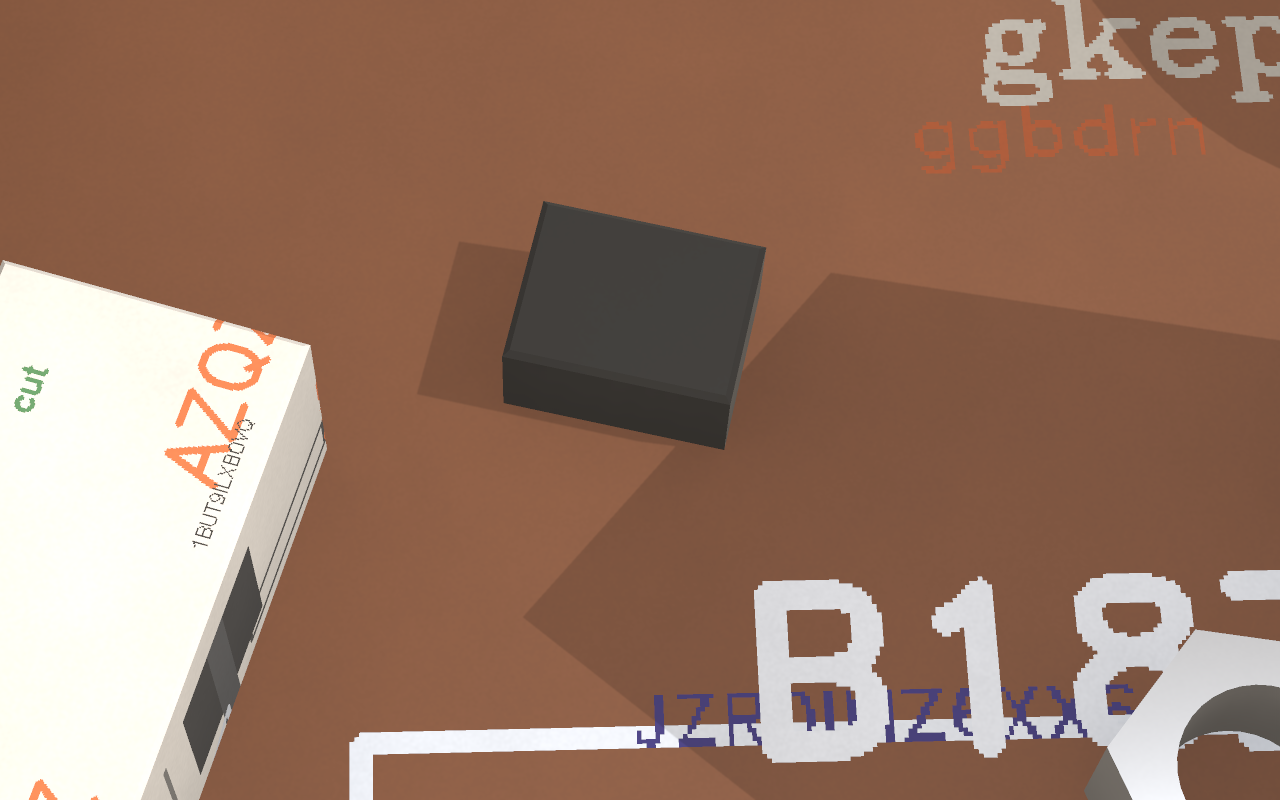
Taking depth into account, what's the distance between the block @ (x=632, y=325) and the spot at (x=1125, y=396)?
=> I get 0.078 metres.
Roughly how far is the spot at (x=1025, y=658) from the spot at (x=195, y=566) in the actual scene?
=> 0.124 metres
Less than 0.62 metres from the camera: is that where the block @ (x=632, y=325) is? Answer yes or no.
=> yes
What's the distance to the spot at (x=589, y=309) from the camera position?
=> 0.452 metres, roughly.
Is it the case that the spot at (x=1003, y=307) lies farther from the camera than the spot at (x=165, y=682)? Answer yes or no.
=> yes
